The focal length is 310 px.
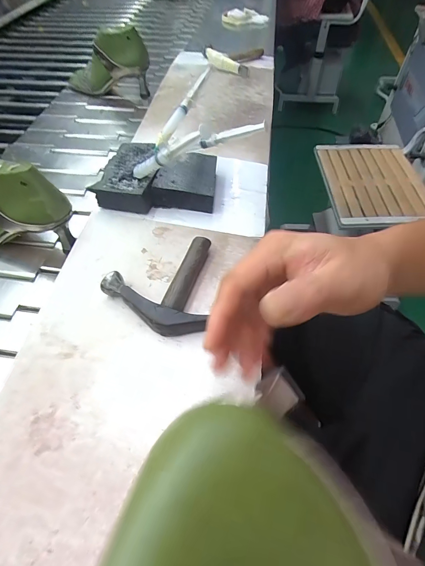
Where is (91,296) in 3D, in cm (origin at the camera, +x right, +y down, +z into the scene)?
(-14.3, 1.6, 36.2)

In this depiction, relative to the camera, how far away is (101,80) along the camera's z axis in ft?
2.471

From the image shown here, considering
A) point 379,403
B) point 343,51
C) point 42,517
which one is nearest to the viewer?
point 42,517

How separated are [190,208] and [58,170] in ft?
1.092

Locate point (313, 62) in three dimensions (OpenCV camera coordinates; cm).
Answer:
(64.6, -141.6, 197.5)

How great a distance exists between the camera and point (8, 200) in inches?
15.58

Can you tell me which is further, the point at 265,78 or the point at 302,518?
the point at 265,78

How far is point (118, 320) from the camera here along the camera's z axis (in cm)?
34.1

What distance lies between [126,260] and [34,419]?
0.196 m

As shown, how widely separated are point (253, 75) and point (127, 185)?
1.690ft

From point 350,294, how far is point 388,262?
0.047m

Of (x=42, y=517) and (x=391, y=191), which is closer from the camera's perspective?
(x=42, y=517)

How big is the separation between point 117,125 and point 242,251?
521 millimetres

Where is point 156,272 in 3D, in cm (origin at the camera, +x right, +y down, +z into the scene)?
(-6.9, -1.3, 38.0)

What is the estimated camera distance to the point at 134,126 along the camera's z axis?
702 mm

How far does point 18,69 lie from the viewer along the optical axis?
0.969m

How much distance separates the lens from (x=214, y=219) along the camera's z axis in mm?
437

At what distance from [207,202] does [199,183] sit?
0.031 meters

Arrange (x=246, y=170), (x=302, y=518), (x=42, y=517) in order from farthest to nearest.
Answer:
(x=246, y=170) > (x=42, y=517) > (x=302, y=518)

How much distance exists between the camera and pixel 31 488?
249mm

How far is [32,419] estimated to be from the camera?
0.279m

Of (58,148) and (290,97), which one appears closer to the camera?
(58,148)

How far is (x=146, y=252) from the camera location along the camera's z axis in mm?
398
